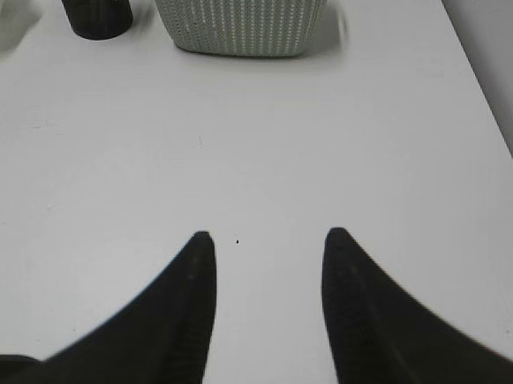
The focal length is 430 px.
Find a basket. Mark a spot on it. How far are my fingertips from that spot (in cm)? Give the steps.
Where the fingertips would meet: pixel (272, 265), depth ≈ 12.1 cm
Basket: pixel (252, 18), depth ≈ 46.5 cm
Forward = object depth − fingertip depth = 46.5 − 12.1 = 34.4 cm
Right of the fingertips ≈ -2.5 cm
Down from the fingertips ≈ -19.3 cm
Distance = √(forward² + right² + down²) = √(34.4² + (-2.5)² + (-19.3)²) = 39.5 cm
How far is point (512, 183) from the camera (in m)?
0.415
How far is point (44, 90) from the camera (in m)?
0.472
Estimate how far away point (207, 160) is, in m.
0.421
